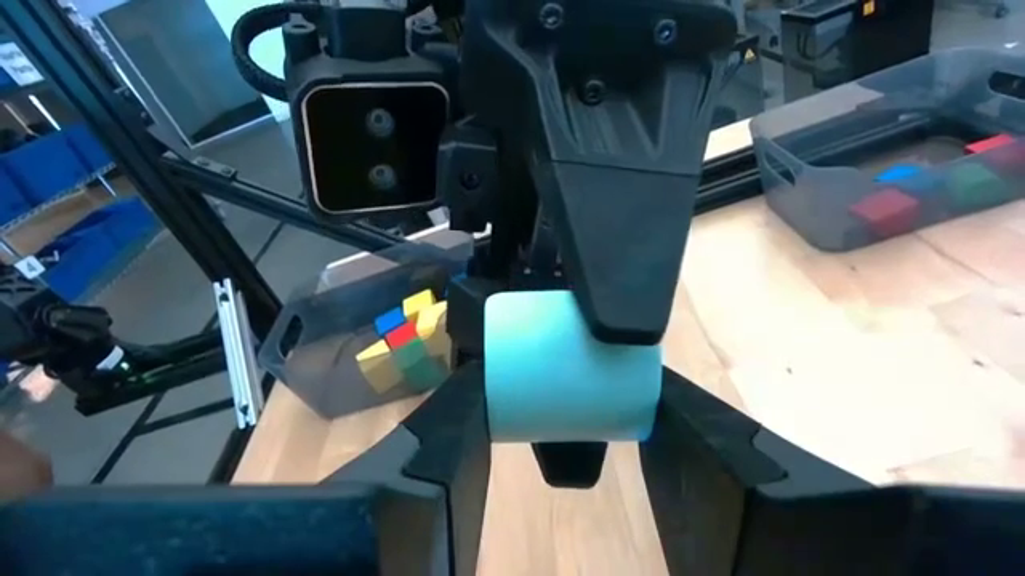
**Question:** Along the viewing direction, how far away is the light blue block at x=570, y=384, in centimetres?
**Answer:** 8.7 centimetres.

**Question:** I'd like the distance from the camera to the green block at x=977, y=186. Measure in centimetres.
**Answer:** 39.2 centimetres.

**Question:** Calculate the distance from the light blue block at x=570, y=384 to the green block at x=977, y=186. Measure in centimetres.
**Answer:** 46.9 centimetres.

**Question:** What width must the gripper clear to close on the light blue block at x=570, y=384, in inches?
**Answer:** 1.2 inches.

